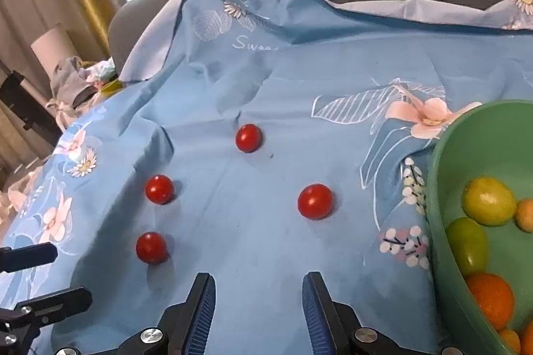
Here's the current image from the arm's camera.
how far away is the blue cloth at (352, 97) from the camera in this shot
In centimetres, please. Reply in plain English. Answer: The camera sees the blue cloth at (352, 97) at a depth of 27.9 centimetres.
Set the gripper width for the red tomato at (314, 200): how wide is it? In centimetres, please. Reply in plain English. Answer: The physical width of the red tomato at (314, 200) comes out to 2.7 centimetres.
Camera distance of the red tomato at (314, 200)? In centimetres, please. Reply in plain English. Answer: From where the picture was taken, the red tomato at (314, 200) is about 22.4 centimetres away.
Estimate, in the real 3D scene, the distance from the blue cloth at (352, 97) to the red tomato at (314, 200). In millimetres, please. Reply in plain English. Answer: The blue cloth at (352, 97) and the red tomato at (314, 200) are 131 millimetres apart.
